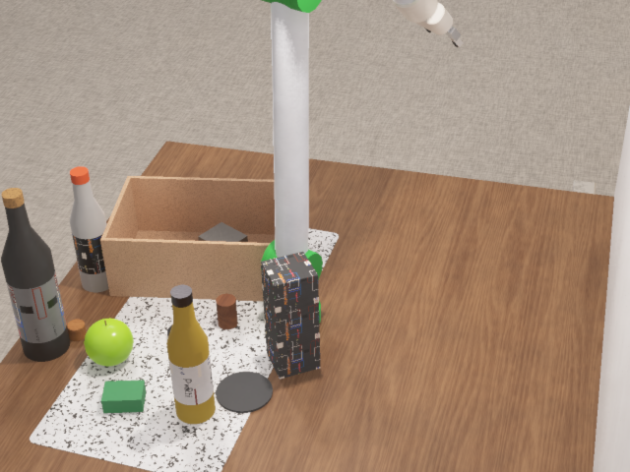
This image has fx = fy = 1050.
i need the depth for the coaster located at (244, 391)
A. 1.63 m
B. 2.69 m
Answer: A
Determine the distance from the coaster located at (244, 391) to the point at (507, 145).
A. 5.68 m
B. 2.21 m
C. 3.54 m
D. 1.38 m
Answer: B
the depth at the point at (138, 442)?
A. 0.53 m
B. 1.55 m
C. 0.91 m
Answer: B
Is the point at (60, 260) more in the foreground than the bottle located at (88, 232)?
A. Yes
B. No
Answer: B
